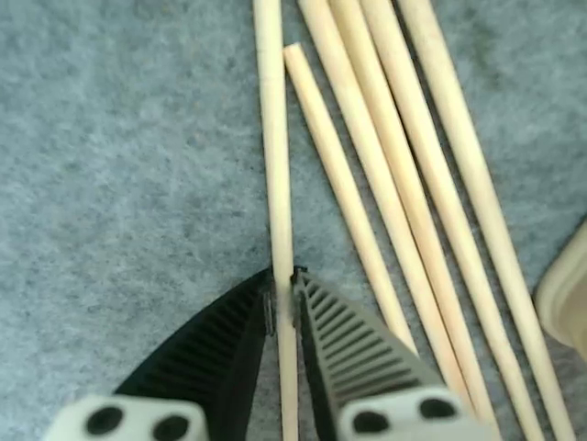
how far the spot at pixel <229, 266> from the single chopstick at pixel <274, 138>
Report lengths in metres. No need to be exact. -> ~0.04 metres
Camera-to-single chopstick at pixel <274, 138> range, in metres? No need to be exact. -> ~0.10 metres
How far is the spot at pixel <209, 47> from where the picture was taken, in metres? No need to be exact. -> ~0.09 metres
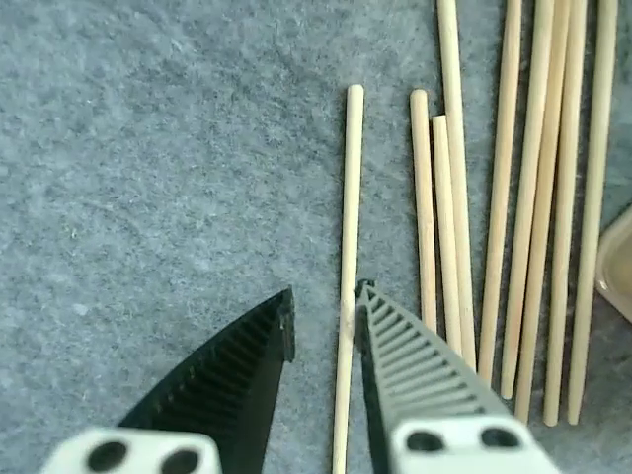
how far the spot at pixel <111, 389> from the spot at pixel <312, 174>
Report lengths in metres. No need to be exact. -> ~0.11 metres
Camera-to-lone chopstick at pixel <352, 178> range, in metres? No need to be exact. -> ~0.16 metres
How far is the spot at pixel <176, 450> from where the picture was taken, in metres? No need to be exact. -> ~0.07 metres
